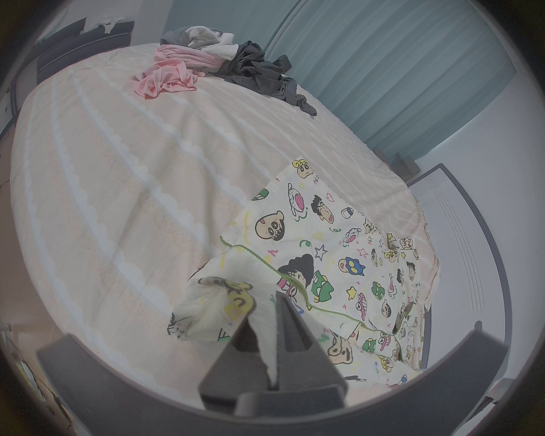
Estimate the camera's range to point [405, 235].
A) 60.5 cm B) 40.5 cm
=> B)
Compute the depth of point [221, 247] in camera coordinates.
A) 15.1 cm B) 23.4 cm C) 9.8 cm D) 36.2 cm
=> A)
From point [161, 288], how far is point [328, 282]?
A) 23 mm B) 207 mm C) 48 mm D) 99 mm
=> B)
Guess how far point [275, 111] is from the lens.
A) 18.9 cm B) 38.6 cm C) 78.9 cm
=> B)
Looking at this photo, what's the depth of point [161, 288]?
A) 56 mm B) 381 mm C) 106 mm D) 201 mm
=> C)
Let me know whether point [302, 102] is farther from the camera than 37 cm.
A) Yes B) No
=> A)
